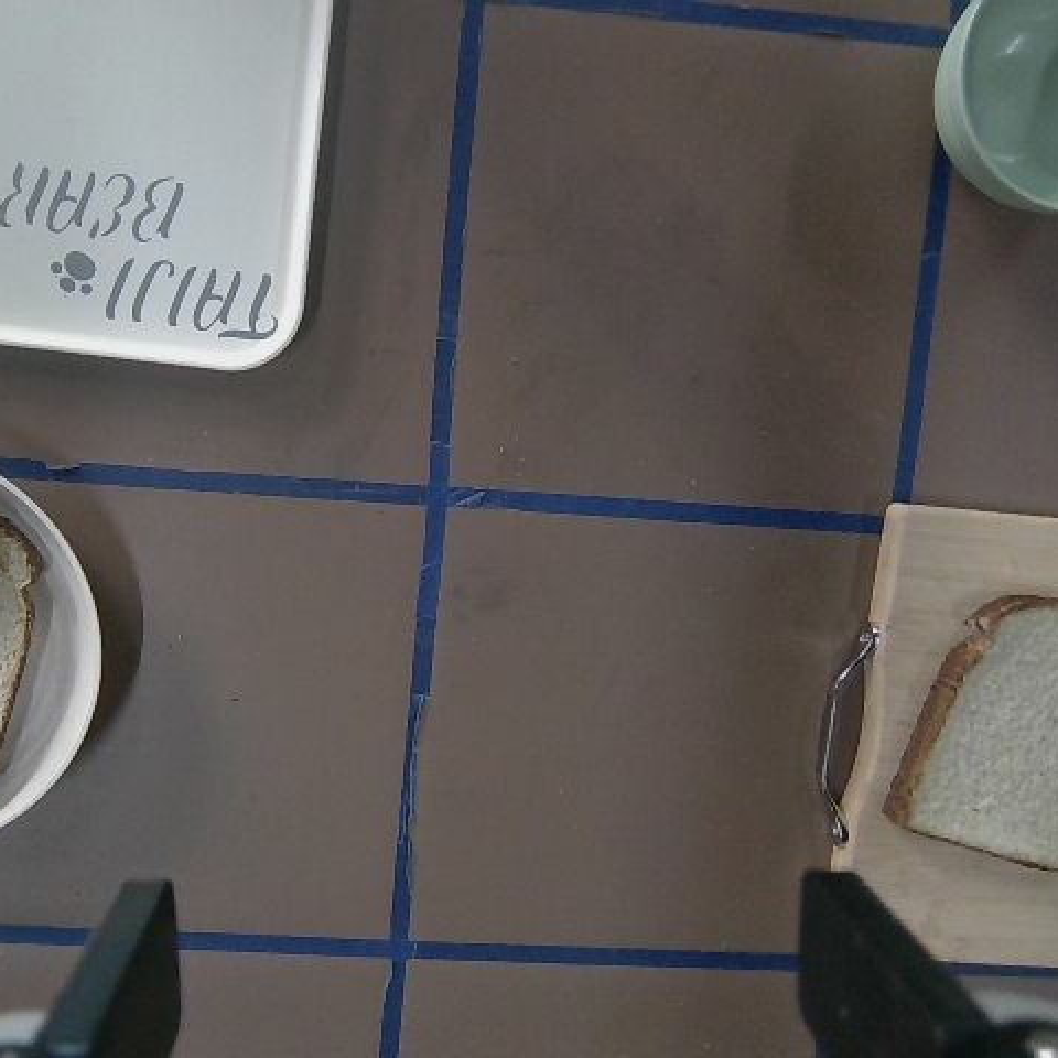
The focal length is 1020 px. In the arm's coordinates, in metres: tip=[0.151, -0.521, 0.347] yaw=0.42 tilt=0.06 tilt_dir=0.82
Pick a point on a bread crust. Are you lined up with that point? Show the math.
Bread crust: at (898, 805)
Spot straight below the gripper: (396, 597)
Error right in the picture ≈ 0.252 m
Error up in the picture ≈ -0.111 m
Picture right, in the arm's axes = (cos(yaw), sin(yaw)) = (cos(0.42), sin(0.42)) = (0.913, 0.408)
Picture up, in the arm's axes = (-sin(yaw), cos(yaw)) = (-0.408, 0.913)
Move = error right · picture right + error up · picture up = 0.252 · (0.913, 0.408) + (-0.111) · (-0.408, 0.913) = (0.275, 0.001) m
Target = tip + move = (0.151, -0.521) + (0.275, 0.001) = (0.426, -0.520) m
Distance to move = √(0.275² + 0.001²) = 0.275 m
Lined up (within 0.02 m)? 0.275 ≥ 0.02, so no
